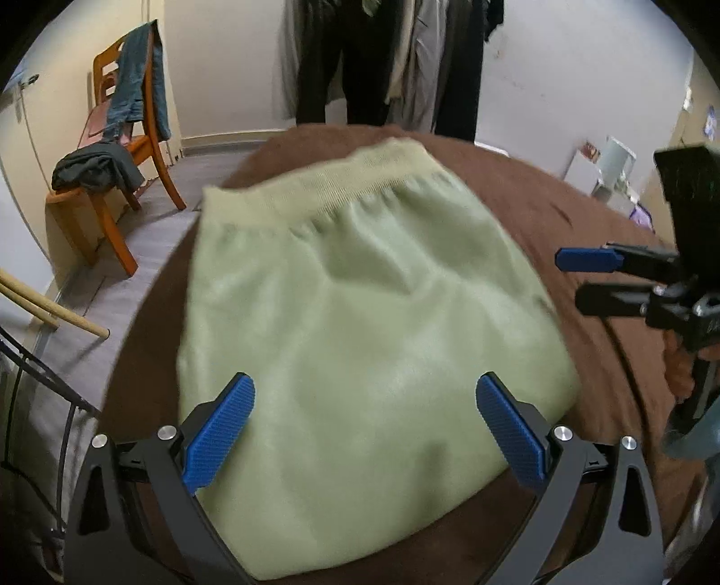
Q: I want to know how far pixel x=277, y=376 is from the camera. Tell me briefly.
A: Somewhere near 5.6in.
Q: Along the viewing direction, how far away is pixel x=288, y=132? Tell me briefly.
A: It's roughly 14.5in from the lens.
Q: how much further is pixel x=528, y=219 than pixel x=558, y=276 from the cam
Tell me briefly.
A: 2.1in behind.
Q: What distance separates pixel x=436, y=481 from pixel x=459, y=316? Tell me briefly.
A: roughly 4.1in
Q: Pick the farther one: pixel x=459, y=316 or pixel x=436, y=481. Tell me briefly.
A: Probably pixel x=459, y=316.
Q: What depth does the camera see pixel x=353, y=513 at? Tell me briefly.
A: The camera is 4.2in from pixel x=353, y=513.
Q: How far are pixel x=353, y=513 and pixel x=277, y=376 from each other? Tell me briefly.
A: About 3.3in, straight-line.
